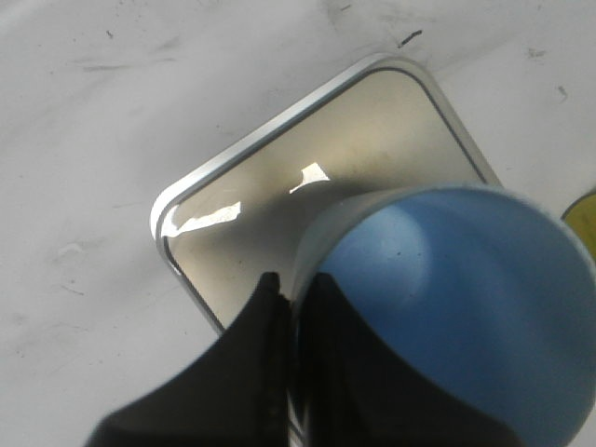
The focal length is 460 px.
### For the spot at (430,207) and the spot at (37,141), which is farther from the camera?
The spot at (37,141).

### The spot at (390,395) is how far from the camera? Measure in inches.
About 2.6 inches.

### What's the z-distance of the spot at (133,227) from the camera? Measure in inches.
About 9.1 inches.

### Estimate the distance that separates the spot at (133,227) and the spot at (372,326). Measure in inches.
About 5.0 inches.

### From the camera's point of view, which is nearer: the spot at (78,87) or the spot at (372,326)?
The spot at (372,326).

